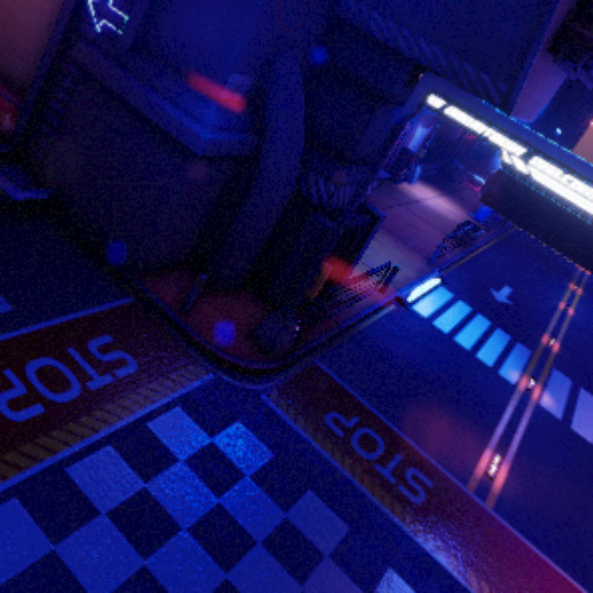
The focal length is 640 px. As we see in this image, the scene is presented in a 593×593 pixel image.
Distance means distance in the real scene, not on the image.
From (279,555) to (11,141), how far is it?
12.1 metres

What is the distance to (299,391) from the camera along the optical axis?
1511cm

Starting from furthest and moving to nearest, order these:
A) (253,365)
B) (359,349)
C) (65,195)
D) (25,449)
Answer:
(359,349) → (65,195) → (253,365) → (25,449)

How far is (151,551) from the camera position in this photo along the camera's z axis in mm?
10059

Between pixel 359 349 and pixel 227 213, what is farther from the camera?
pixel 359 349

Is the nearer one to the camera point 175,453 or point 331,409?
point 175,453

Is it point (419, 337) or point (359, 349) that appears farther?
point (419, 337)

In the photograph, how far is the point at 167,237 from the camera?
1500 centimetres

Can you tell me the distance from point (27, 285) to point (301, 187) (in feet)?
23.4

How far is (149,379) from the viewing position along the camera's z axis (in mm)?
12865

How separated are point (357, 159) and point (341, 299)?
13.1 feet

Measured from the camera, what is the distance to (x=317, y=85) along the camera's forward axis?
1624 centimetres

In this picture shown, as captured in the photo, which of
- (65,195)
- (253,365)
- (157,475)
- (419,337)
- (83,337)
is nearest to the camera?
(157,475)

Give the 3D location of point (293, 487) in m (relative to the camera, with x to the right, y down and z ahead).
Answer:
(-0.08, 3.34, 12.60)

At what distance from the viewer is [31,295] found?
512 inches

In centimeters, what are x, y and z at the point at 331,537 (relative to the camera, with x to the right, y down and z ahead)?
(58, 401, 1213)

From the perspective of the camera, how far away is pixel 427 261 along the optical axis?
1053 inches

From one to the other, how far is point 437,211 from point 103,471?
2742 centimetres

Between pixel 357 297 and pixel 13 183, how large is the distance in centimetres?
1053

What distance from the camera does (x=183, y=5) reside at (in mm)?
13424

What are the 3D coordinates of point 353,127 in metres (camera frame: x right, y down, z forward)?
(1.46, -4.42, 16.04)

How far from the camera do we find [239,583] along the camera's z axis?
10.4 m

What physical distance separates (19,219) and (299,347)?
24.2 ft
